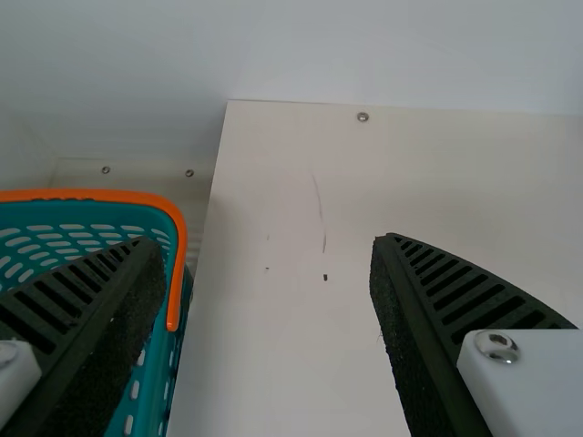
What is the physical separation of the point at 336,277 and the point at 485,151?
23.5cm

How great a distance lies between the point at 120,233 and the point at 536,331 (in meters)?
0.397

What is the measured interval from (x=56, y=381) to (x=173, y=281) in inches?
8.74

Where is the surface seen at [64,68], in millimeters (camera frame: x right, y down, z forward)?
(-270, -172, 419)

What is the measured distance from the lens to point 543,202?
0.382m

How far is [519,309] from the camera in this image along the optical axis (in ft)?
0.260

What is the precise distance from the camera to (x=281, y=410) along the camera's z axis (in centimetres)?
29.9

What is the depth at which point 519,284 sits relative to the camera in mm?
344

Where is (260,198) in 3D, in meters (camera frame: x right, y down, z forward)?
(-0.034, -0.015, 0.387)

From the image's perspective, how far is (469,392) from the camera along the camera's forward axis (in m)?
0.065

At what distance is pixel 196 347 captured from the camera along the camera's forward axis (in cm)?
32.1

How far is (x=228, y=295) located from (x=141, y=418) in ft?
0.416

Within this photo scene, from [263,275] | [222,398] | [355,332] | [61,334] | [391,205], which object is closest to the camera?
[61,334]

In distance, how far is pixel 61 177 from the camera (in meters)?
0.569

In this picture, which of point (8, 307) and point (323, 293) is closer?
point (8, 307)

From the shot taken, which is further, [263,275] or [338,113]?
[338,113]

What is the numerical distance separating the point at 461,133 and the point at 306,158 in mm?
190

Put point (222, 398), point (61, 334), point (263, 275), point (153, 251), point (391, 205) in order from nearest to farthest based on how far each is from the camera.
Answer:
1. point (61, 334)
2. point (153, 251)
3. point (222, 398)
4. point (263, 275)
5. point (391, 205)

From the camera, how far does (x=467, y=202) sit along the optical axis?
38.3 cm

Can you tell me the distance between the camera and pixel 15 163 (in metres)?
0.506

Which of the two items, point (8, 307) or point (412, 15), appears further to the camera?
point (412, 15)

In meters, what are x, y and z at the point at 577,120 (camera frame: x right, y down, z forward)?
(0.351, -0.113, 0.431)

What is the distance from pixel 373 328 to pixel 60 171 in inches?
21.36
